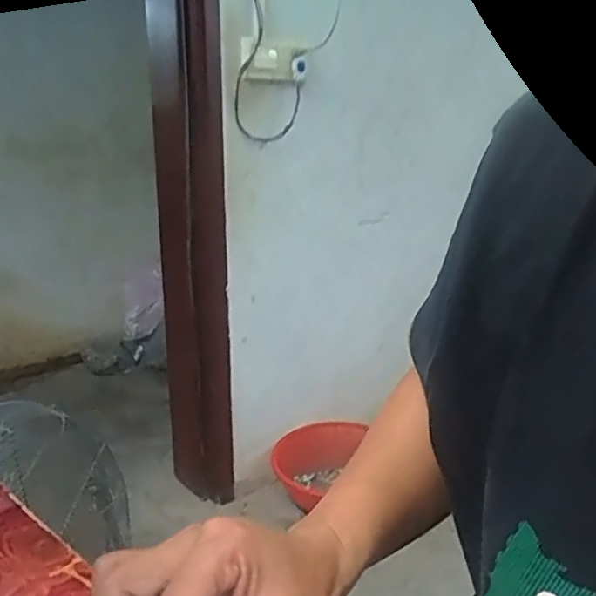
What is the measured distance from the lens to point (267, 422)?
174.1 cm

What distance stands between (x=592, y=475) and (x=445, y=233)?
1844mm

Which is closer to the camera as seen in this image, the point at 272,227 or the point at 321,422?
the point at 272,227

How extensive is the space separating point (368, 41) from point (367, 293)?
716 millimetres

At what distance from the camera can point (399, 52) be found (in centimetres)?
167.1

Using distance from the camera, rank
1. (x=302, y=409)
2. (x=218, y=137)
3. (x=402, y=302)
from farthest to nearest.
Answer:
(x=402, y=302) → (x=302, y=409) → (x=218, y=137)

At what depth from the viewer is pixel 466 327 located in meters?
0.292

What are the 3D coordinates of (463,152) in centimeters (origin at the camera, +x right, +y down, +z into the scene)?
(52.1, -45.8, 195.1)

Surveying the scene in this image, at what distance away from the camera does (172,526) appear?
5.709ft

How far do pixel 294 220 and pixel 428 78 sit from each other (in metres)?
0.584

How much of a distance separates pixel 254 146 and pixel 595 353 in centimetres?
127.0

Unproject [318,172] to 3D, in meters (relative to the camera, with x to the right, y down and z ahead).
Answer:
(0.053, -0.328, 1.617)

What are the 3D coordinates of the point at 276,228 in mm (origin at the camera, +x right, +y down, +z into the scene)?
(-54, -176, 1584)

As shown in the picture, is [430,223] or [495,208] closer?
[495,208]

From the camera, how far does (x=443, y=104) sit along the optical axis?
184.0cm

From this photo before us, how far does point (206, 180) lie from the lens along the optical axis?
134.5 cm

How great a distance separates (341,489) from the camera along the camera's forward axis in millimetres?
357

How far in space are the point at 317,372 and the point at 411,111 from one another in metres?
0.802

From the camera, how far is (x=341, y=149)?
1640 mm

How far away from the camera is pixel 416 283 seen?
2.018 meters

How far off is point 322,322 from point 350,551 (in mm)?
1496

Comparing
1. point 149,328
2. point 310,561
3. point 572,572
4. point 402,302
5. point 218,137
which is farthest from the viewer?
point 149,328

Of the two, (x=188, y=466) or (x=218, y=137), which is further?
(x=188, y=466)
